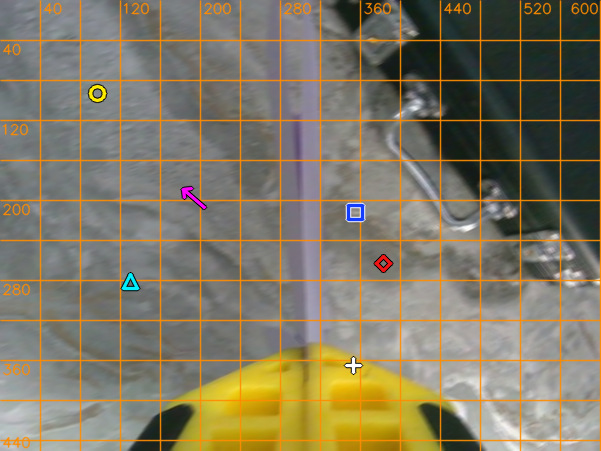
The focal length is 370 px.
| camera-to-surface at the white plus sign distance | 79 millimeters |
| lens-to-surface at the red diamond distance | 254 millimeters |
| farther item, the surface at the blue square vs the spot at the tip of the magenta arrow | The surface at the blue square |
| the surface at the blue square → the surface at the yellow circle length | 166 millimeters |
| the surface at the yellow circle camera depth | 189 millimeters |
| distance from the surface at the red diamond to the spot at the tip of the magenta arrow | 140 millimeters |
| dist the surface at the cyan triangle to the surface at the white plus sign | 144 millimeters |
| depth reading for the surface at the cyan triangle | 184 millimeters |
